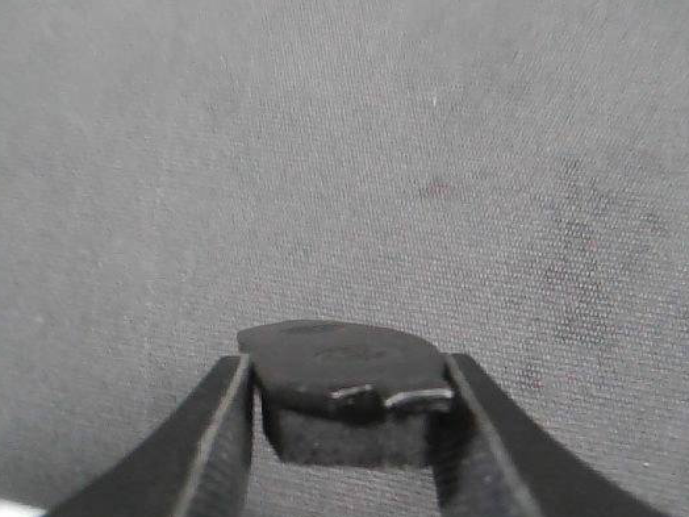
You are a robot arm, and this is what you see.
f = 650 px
Is pixel (x=523, y=307) less than 0.4 m out from the lens?
Options: No | Yes
Yes
Could you estimate how far pixel (x=179, y=30) is from the camera?
Options: 0.289 m | 0.162 m | 0.513 m | 0.091 m
0.289 m
does pixel (x=456, y=411) sit further than 0.17 m away from the lens
Options: No | Yes
No
the depth at pixel (x=424, y=67)?
Options: 0.380 m | 0.270 m
0.270 m
How much distance separates the camera from pixel (x=0, y=29)?
Options: 0.302 m | 0.627 m | 0.210 m | 0.435 m
0.302 m
At what distance from the camera does pixel (x=610, y=94) appear?
Options: 0.136 m | 0.487 m | 0.258 m
0.258 m
Looking at this photo, what's the depth of pixel (x=518, y=149)?
Options: 0.520 m | 1.038 m | 0.261 m
0.261 m
